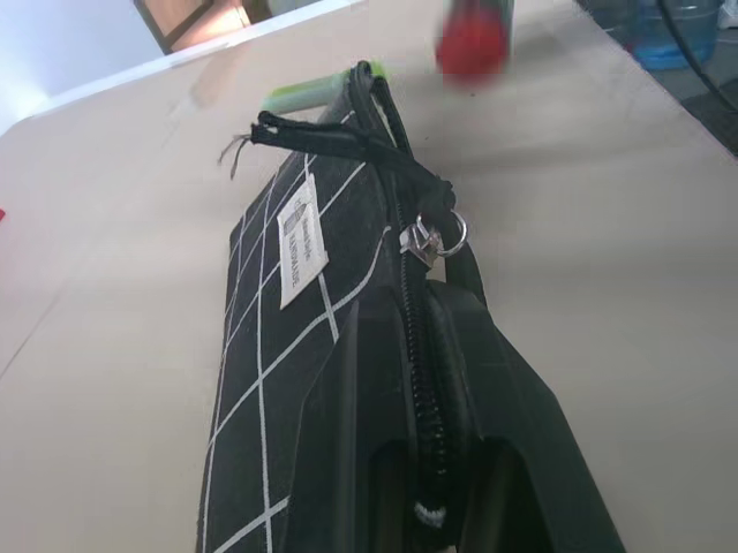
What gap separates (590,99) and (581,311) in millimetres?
160

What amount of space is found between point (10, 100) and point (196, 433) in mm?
798

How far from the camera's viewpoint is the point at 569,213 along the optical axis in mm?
206

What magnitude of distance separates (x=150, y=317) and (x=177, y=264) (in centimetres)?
4.4

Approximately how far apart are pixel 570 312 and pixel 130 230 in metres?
0.32

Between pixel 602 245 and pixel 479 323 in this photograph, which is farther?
pixel 602 245

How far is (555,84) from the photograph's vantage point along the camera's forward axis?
11.31 inches

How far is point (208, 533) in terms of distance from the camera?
0.15 meters

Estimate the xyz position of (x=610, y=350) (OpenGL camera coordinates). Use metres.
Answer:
(0.083, -0.025, -0.154)

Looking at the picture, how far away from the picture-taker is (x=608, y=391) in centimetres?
14.6

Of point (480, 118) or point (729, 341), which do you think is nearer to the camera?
point (729, 341)

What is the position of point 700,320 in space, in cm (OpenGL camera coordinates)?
(11.3, -1.4, -15.2)

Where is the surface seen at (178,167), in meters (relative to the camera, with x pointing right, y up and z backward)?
(-0.173, 0.101, -0.409)

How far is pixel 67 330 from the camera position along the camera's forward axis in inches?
11.23

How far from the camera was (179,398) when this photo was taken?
0.685 feet

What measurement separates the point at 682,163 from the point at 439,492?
8.41 inches

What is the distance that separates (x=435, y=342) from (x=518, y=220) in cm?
15.8

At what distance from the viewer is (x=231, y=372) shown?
7.10 inches

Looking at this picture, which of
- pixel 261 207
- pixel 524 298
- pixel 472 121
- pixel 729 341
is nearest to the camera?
pixel 729 341

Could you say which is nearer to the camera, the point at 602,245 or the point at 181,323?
the point at 602,245

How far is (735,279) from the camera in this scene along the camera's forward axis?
158 millimetres

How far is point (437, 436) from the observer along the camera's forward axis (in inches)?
2.45

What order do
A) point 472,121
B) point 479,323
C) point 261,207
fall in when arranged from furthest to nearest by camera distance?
point 472,121 > point 261,207 > point 479,323
